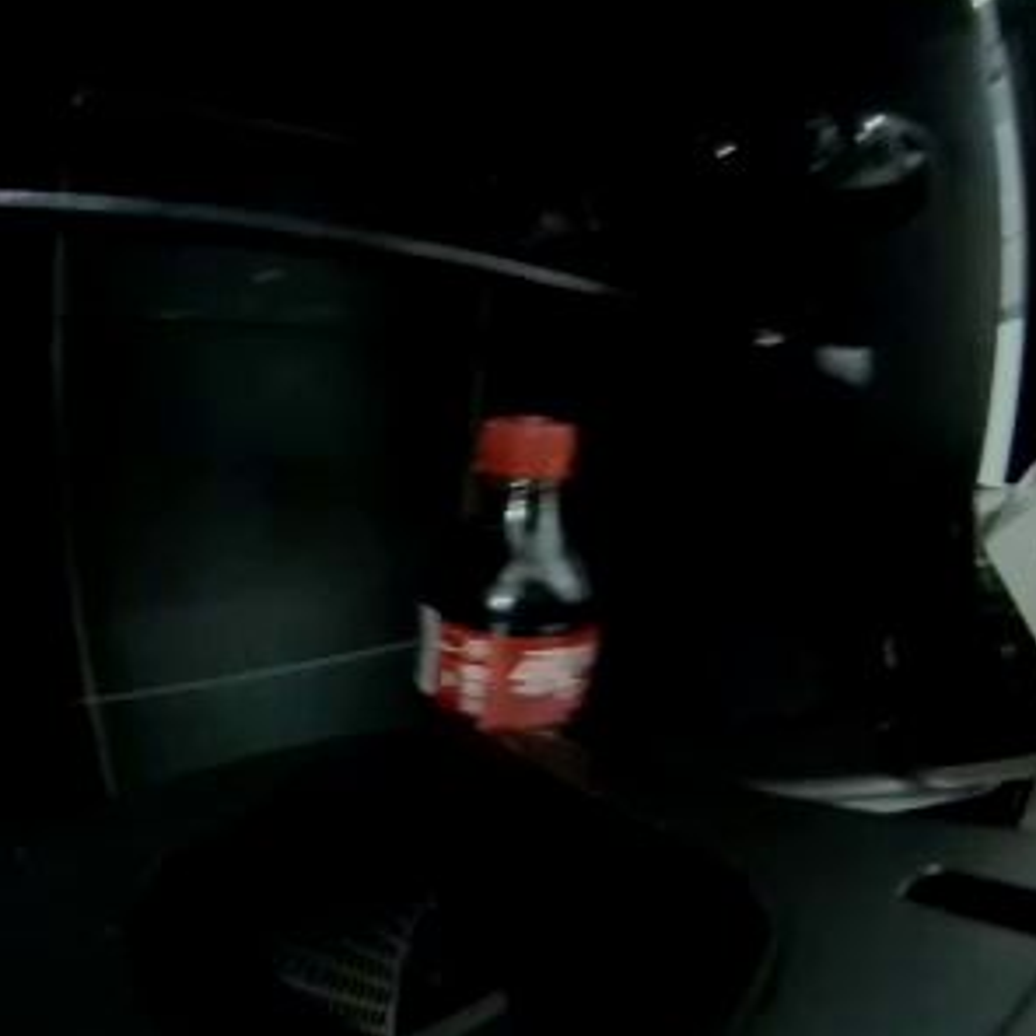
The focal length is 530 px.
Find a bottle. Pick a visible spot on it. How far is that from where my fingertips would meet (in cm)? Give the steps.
Where the fingertips would meet: pixel (480, 698), depth: about 11.0 cm
Bottle: pixel (505, 624), depth: about 15.3 cm
Forward = object depth - fingertip depth = 15.3 - 11.0 = 4.3 cm
Right of the fingertips: about 1.0 cm
Down from the fingertips: about -0.3 cm
Total distance = sqrt(forward^2 + right^2 + down^2) = sqrt(4.3^2 + 1.0^2 + (-0.3)^2) = 4.4 cm
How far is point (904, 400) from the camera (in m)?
0.166
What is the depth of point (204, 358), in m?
0.267
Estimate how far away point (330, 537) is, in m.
0.320
